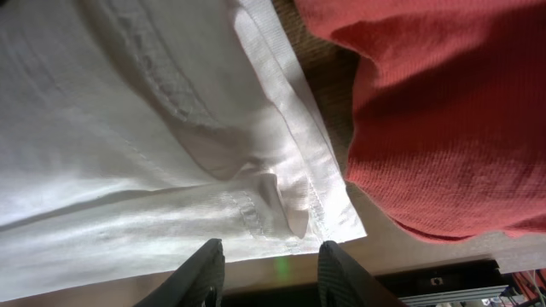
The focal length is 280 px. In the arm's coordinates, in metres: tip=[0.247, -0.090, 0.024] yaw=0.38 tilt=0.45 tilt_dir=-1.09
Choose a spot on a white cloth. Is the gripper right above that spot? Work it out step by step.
White cloth: pixel (165, 150)
Going straight down, the gripper lands at: (267, 195)
Gap right in the image ~ -0.033 m
Gap up in the image ~ 0.024 m
Image right, in the arm's axes = (cos(yaw), sin(yaw)) = (cos(0.38), sin(0.38)) = (0.929, 0.371)
Image up, in the arm's axes = (-sin(yaw), cos(yaw)) = (-0.371, 0.929)
Move = gap right * image right + gap up * image up = -0.033 * (0.929, 0.371) + 0.024 * (-0.371, 0.929) = (-0.040, 0.010) m
Goal = tip + move = (0.247, -0.090) + (-0.040, 0.010) = (0.207, -0.080) m
Distance to move = sqrt((-0.040)**2 + 0.010**2) = 0.041 m
Lined up (within 0.02 m)? 0.041 >= 0.02, so no
